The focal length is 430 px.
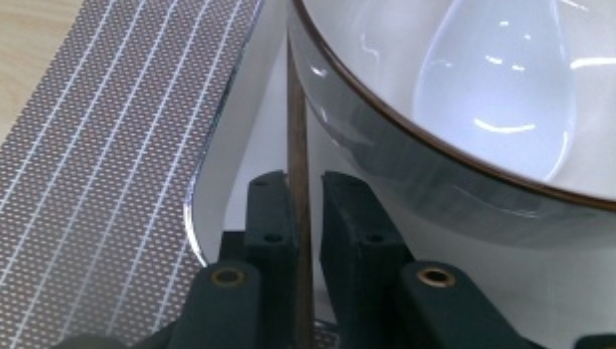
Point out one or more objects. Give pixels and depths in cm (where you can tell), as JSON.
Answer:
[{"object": "white dish", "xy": [238, 182]}, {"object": "chopstick", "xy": [298, 132]}, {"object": "white spoon", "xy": [505, 52], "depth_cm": 12.3}]

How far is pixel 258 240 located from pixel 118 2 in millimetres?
147

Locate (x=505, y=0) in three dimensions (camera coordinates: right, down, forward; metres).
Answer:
(0.053, -0.047, 0.122)

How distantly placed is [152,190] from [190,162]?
0.62 inches

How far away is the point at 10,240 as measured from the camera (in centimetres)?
13.0

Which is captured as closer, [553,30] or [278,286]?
[278,286]

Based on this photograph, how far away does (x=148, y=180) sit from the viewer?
14.1 cm

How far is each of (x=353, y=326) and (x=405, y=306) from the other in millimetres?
13

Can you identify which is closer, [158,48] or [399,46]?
[399,46]

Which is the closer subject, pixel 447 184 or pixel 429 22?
pixel 447 184

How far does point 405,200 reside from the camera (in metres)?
0.08

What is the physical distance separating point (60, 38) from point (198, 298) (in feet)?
0.50

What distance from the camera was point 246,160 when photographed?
5.65 inches

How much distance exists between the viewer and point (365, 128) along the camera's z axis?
0.08m

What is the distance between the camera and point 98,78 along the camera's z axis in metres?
0.16

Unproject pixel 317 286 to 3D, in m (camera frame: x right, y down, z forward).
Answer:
(0.002, 0.029, 0.115)

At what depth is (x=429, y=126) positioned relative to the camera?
12.4cm

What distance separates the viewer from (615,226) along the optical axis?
0.07 meters
